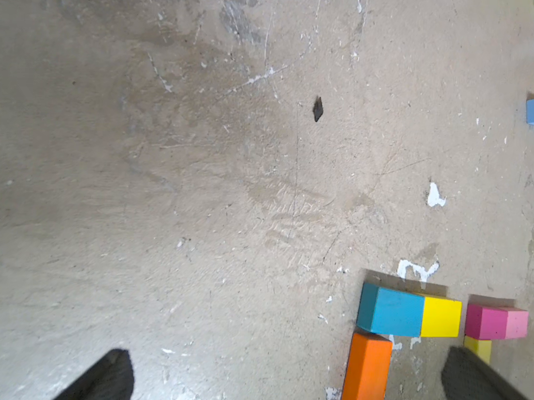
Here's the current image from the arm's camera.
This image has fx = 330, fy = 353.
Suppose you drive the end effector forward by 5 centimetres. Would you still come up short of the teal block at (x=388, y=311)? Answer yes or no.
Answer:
Yes
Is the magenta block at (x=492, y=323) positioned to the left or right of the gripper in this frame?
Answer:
Right
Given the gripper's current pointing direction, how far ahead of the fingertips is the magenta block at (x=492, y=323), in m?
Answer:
0.175 metres
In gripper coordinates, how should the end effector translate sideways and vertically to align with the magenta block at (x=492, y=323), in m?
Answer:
0.203 metres to the right / 0.181 metres down
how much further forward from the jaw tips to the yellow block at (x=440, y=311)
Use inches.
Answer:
5.4 inches
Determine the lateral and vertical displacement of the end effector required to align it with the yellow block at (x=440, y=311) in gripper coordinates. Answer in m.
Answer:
0.124 metres to the right / 0.126 metres down
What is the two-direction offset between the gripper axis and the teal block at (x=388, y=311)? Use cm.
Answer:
6.9 centimetres to the right / 9.6 centimetres down
